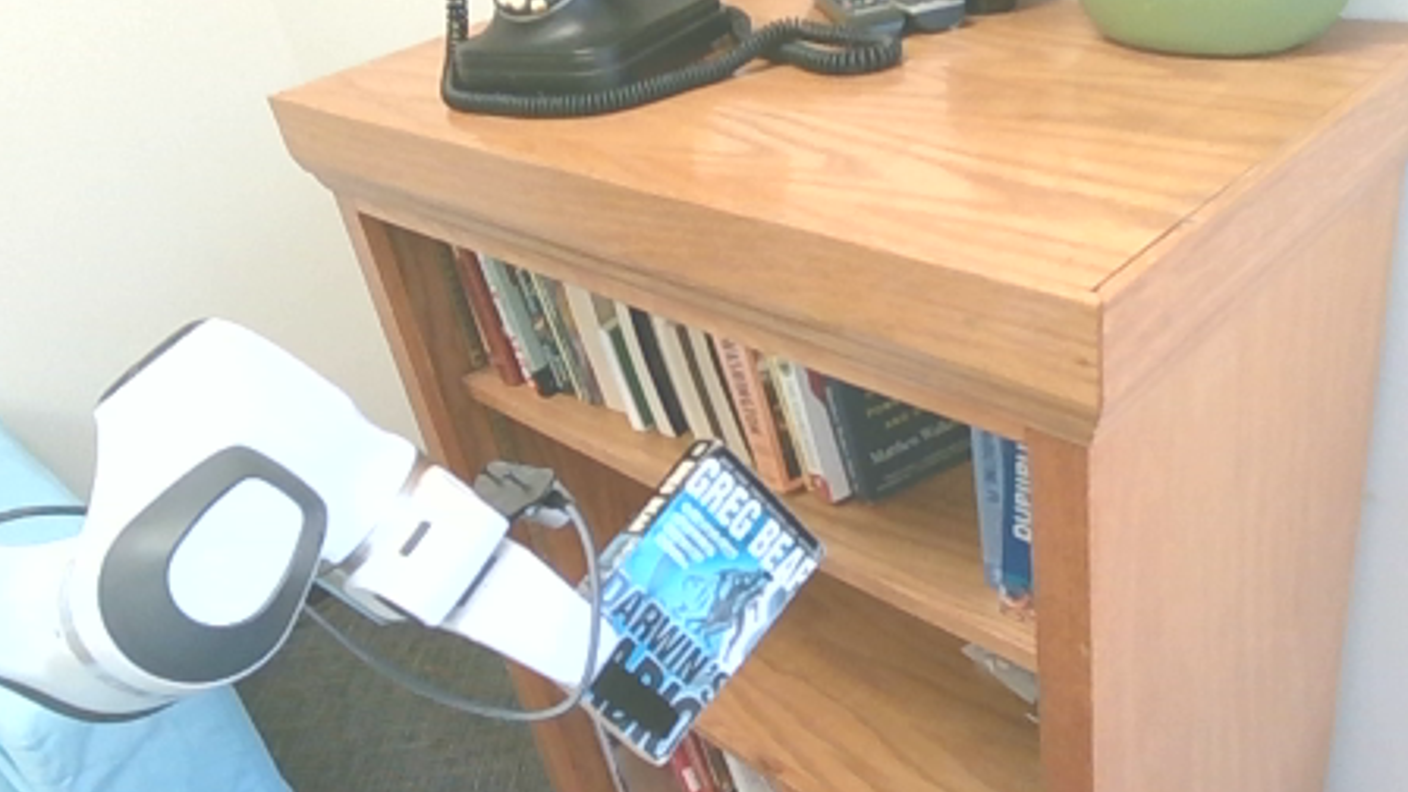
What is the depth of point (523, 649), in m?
0.610
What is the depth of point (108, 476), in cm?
56.9
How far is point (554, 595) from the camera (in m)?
0.618
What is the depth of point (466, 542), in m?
0.607
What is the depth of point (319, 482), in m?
0.606
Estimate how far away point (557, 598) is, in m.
0.619
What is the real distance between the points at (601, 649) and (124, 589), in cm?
21.8
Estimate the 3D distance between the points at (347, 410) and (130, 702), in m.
0.169
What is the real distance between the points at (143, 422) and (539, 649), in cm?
21.0
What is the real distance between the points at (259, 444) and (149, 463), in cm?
4.7
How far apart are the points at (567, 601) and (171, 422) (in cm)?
20.1
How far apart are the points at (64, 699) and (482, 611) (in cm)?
20.7
